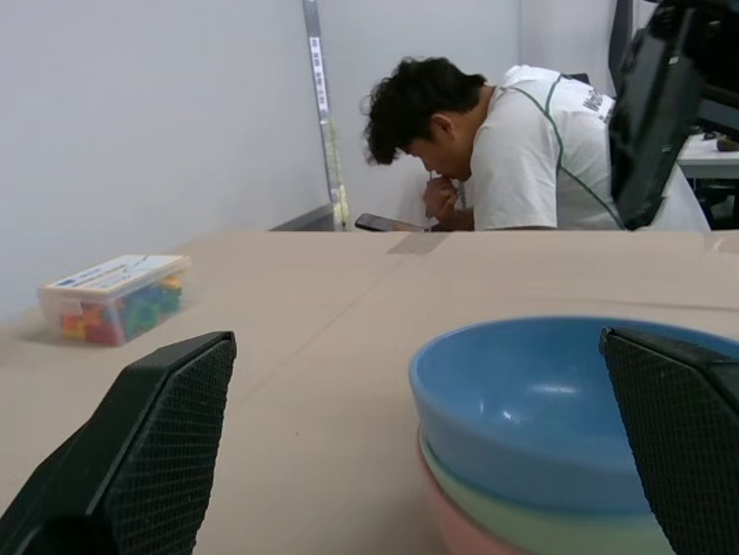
Operator: Let me know the depth of point (564, 120). Round it.
Robot: 37 inches
Operator: How far into the scene is point (446, 176), counting from the camera? Round it.
Robot: 43 inches
Operator: Would point (248, 394) be more than 20 inches from the camera in this shot? Answer yes or no.
Robot: no
Operator: Check: point (128, 260) nearer than 9.8 inches to camera? Answer yes or no.
Robot: no
Operator: Along the viewing direction, how far away is point (555, 152)? Round it.
Robot: 37 inches
Operator: Not the pixel distance, the real one: how far is point (525, 481) from point (248, 394)? Round it.
Robot: 11 inches
Operator: camera to point (172, 539) distance pls
Round it.
Robot: 3 inches
